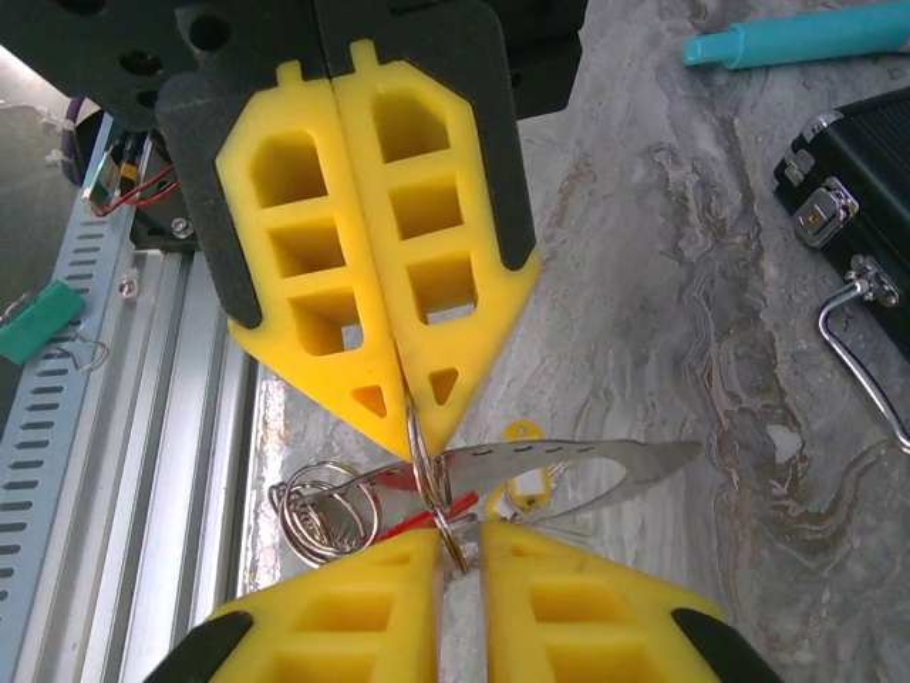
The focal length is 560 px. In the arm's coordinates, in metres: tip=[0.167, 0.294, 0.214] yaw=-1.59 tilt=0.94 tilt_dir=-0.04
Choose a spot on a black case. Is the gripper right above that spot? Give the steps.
Black case: at (842, 174)
Going straight down, the gripper lands at: (450, 611)
Offset right in the picture ≈ 0.229 m
Offset up in the picture ≈ 0.220 m
Picture right, in the arm's axes = (cos(yaw), sin(yaw)) = (cos(-1.59), sin(-1.59)) = (-0.019, -1.000)
Picture up, in the arm's axes = (-sin(yaw), cos(yaw)) = (1.000, -0.019)
Move = offset right · picture right + offset up · picture up = 0.229 · (-0.019, -1.000) + 0.220 · (1.000, -0.019) = (0.216, -0.233) m
Goal = tip + move = (0.167, 0.294) + (0.216, -0.233) = (0.383, 0.061) m
Distance to move = √(0.216² + (-0.233)²) = 0.318 m
Lined up (within 0.02 m)? 0.318 ≥ 0.02, so no
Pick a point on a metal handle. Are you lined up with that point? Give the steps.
Metal handle: at (858, 288)
Going straight down, the gripper lands at: (450, 611)
Offset right in the picture ≈ 0.236 m
Offset up in the picture ≈ 0.162 m
Picture right, in the arm's axes = (cos(yaw), sin(yaw)) = (cos(-1.59), sin(-1.59)) = (-0.019, -1.000)
Picture up, in the arm's axes = (-sin(yaw), cos(yaw)) = (1.000, -0.019)
Move = offset right · picture right + offset up · picture up = 0.236 · (-0.019, -1.000) + 0.162 · (1.000, -0.019) = (0.158, -0.239) m
Goal = tip + move = (0.167, 0.294) + (0.158, -0.239) = (0.325, 0.055) m
Distance to move = √(0.158² + (-0.239)²) = 0.287 m
Lined up (within 0.02 m)? 0.287 ≥ 0.02, so no
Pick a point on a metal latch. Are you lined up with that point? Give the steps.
Metal latch: at (829, 207)
Going straight down, the gripper lands at: (450, 611)
Offset right in the picture ≈ 0.225 m
Offset up in the picture ≈ 0.208 m
Picture right, in the arm's axes = (cos(yaw), sin(yaw)) = (cos(-1.59), sin(-1.59)) = (-0.019, -1.000)
Picture up, in the arm's axes = (-sin(yaw), cos(yaw)) = (1.000, -0.019)
Move = offset right · picture right + offset up · picture up = 0.225 · (-0.019, -1.000) + 0.208 · (1.000, -0.019) = (0.204, -0.229) m
Goal = tip + move = (0.167, 0.294) + (0.204, -0.229) = (0.371, 0.065) m
Distance to move = √(0.204² + (-0.229)²) = 0.307 m
Lined up (within 0.02 m)? 0.307 ≥ 0.02, so no
